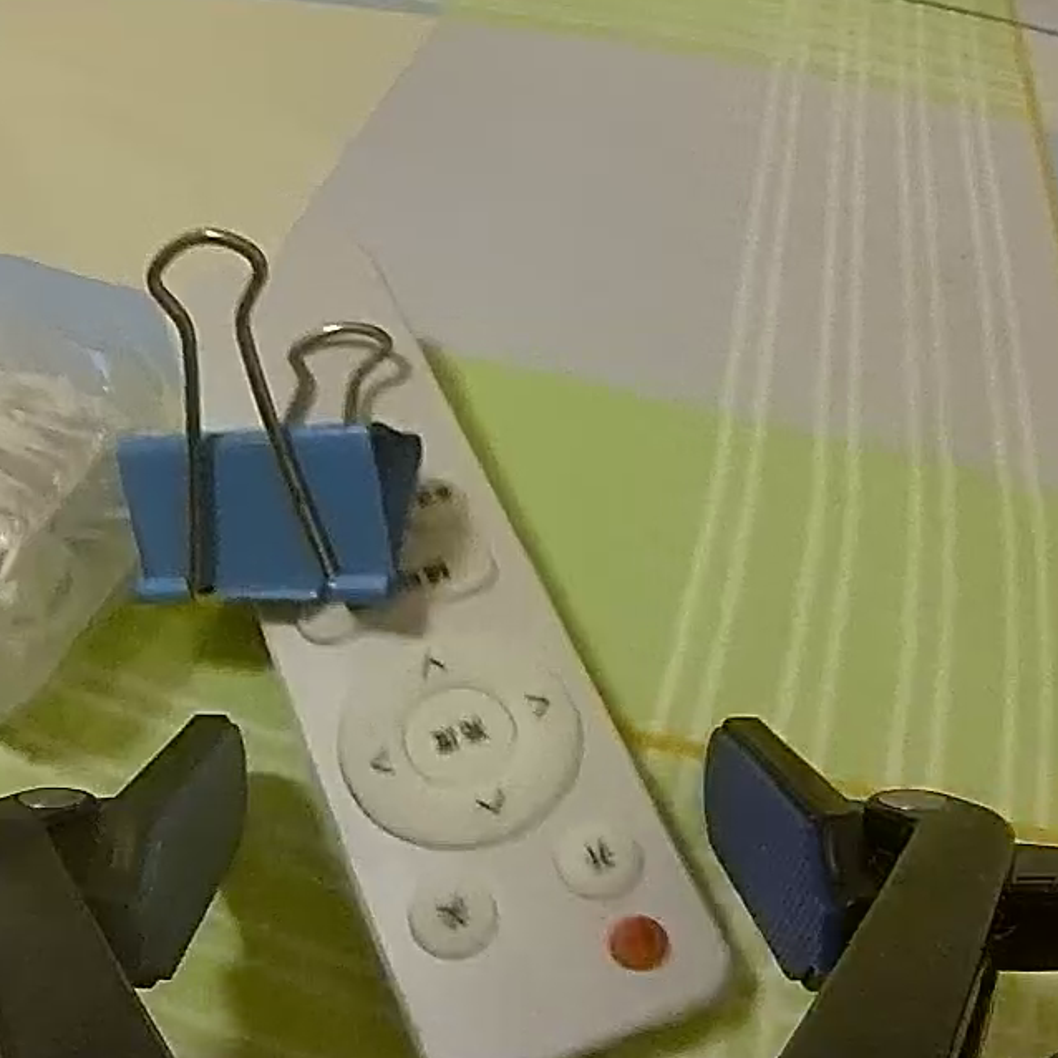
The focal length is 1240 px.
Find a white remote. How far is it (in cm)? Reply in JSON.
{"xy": [536, 911], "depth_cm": 14.2}
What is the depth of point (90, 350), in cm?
23.6
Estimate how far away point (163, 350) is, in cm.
23.5
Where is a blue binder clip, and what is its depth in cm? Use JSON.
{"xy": [296, 514], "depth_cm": 16.7}
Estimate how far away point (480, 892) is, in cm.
14.3
